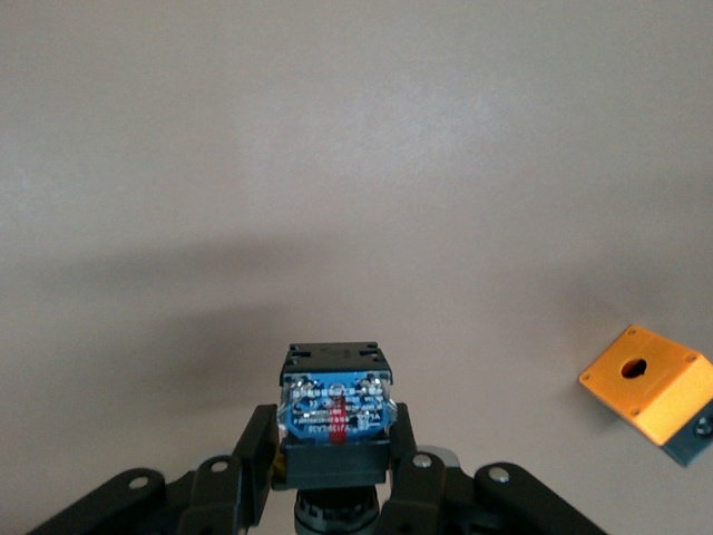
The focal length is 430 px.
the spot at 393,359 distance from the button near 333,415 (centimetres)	25.0
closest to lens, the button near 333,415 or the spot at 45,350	button near 333,415
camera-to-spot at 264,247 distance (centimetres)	35.0
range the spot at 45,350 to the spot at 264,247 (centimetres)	20.0
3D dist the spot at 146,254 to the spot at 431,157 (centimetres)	24.2
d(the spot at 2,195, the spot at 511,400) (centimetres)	45.5
